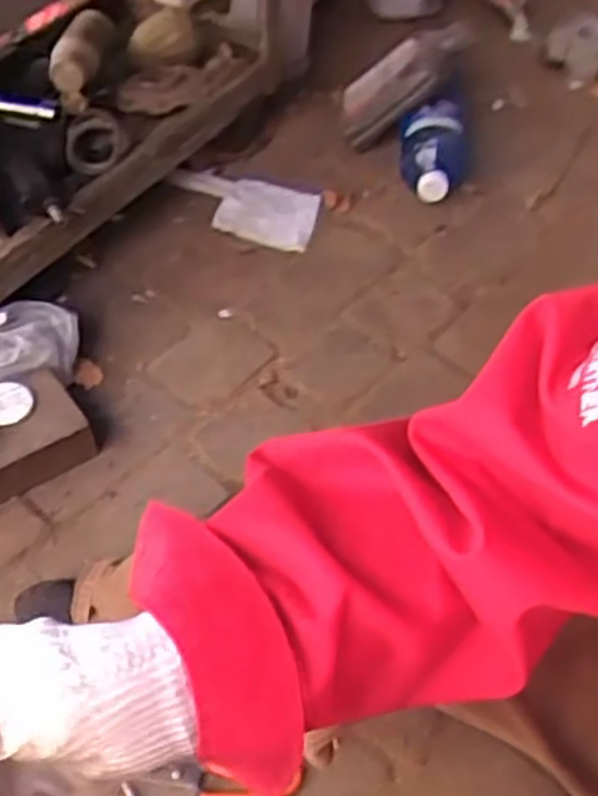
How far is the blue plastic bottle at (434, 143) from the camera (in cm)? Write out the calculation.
Edge pixels: (434, 97), (434, 204)
Real span: about 16.8 cm
Span in pixels = 204 - 97 = 107 px
Focal length: about 890 px
Depth = focal length * real span / span in pixels = 890 * 16.8 / 107 = 139.7 cm
